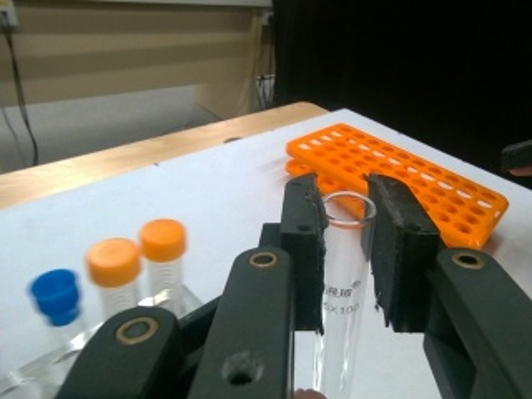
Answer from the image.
Given the orange rack and the blue cap at (55, 288), return the one closer to the camera.
the blue cap
From this vantage point, how far off is the orange-capped tube at (113, 261)? Give it in cm. A rough figure will do.
15 cm
The blue cap at (55, 288) — real length? Give it in cm. A rough figure will do.
2 cm
